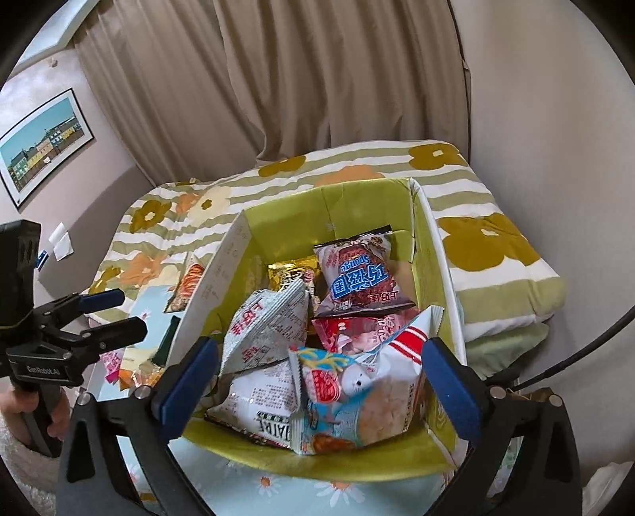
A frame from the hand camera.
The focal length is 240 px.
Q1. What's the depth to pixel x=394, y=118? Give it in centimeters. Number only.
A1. 105.6

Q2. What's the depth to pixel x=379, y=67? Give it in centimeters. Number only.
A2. 83.9

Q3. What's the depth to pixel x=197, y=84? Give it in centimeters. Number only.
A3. 92.5

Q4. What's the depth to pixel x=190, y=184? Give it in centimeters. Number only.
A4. 135.4

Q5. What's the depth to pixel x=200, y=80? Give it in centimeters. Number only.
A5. 90.7

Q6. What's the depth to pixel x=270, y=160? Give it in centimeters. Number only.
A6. 127.9

